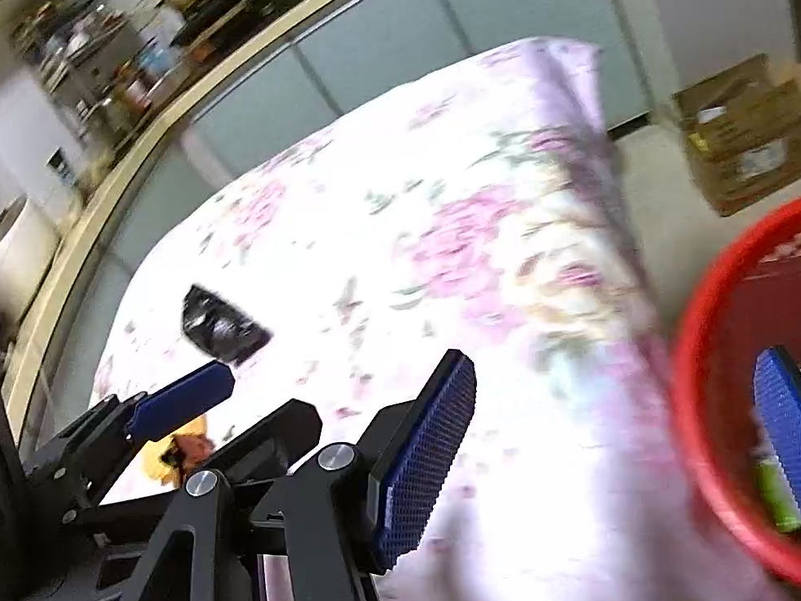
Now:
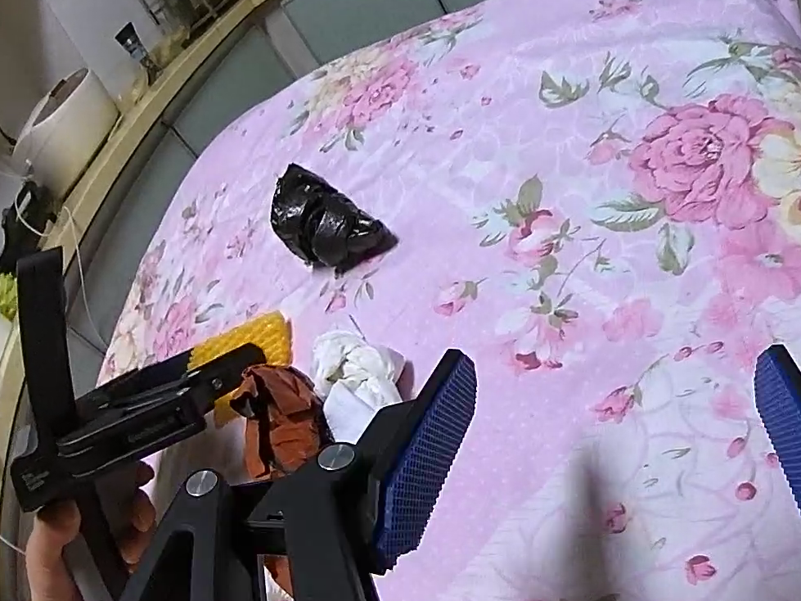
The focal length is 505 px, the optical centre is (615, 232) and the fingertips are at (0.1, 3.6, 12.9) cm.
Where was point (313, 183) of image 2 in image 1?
[209, 298]
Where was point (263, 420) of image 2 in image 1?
[181, 468]
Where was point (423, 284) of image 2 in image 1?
[286, 367]
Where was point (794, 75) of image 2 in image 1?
[545, 156]
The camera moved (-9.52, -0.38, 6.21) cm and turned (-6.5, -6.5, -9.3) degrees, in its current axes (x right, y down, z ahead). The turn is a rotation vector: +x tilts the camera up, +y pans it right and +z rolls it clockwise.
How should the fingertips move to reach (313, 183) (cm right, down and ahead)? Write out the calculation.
In image 1: (209, 298)
Lens distortion: too large to triangulate
Depth by eye ≈ 26.1 cm
Right of the camera ≈ -18.0 cm
Down from the camera ≈ -2.9 cm
Offset = (right, down, depth) − fingertips = (-18.0, -2.9, 26.1) − (0.1, 3.6, 12.9) = (-18.1, -6.5, 13.2) cm
Would the fingertips close on that exact spot? no
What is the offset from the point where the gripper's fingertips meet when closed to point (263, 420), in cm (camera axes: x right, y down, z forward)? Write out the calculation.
In image 1: (181, 468)
Lens distortion: too large to triangulate
Depth by eye ≈ 14.7 cm
Right of the camera ≈ -13.3 cm
Down from the camera ≈ 7.1 cm
Offset = (right, down, depth) − fingertips = (-13.3, 7.1, 14.7) − (0.1, 3.6, 12.9) = (-13.4, 3.5, 1.8) cm
Would the fingertips close on that exact spot? no
